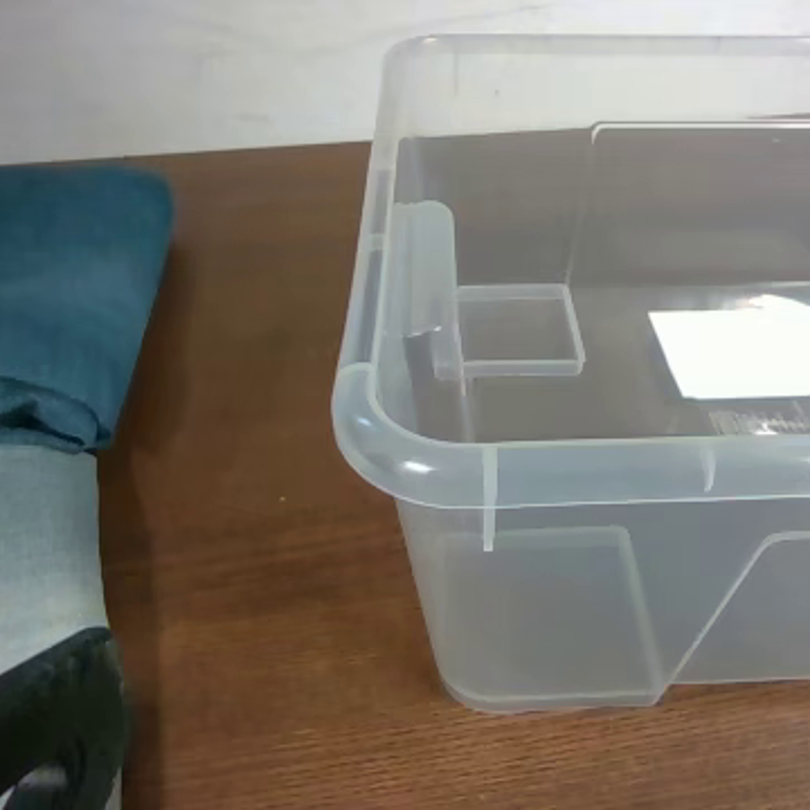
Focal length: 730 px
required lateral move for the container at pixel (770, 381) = right
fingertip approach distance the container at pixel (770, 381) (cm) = 26.3
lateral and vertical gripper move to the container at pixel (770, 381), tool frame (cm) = 14.1 to the right and 7.6 down
